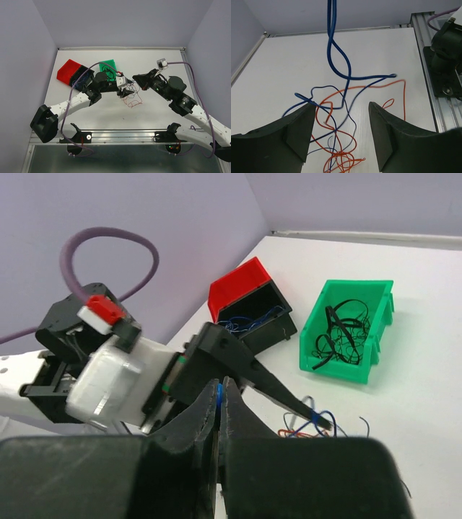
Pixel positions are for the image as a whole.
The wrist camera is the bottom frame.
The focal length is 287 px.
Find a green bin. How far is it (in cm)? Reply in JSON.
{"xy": [361, 296], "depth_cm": 52.3}
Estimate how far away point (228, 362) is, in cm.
21.1
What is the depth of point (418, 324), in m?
0.494
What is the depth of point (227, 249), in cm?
85.4
